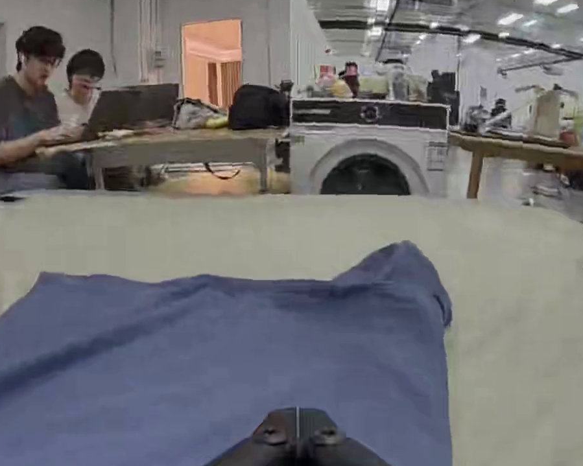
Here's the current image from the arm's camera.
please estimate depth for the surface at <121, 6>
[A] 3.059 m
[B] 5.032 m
[B]

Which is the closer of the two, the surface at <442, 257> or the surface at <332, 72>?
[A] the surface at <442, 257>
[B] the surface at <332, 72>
[A]

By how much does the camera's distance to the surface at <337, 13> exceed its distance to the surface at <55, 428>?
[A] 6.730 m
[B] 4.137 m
[A]

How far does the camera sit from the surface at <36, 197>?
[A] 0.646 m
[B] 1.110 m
[B]

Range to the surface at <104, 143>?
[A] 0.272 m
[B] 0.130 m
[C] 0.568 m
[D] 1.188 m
[D]

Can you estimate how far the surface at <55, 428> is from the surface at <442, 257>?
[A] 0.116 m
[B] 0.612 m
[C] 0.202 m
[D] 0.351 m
[B]

